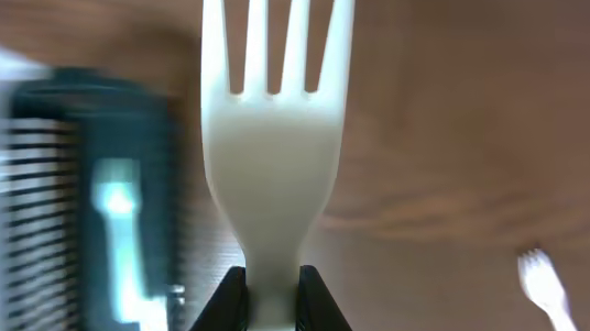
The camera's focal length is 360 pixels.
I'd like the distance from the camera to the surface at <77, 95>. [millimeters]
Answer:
277 millimeters.
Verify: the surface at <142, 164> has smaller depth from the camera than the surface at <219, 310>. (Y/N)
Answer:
N.
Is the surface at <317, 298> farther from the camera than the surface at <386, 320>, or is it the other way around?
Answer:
The surface at <386, 320>.
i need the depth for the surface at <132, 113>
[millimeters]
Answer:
327 millimeters.
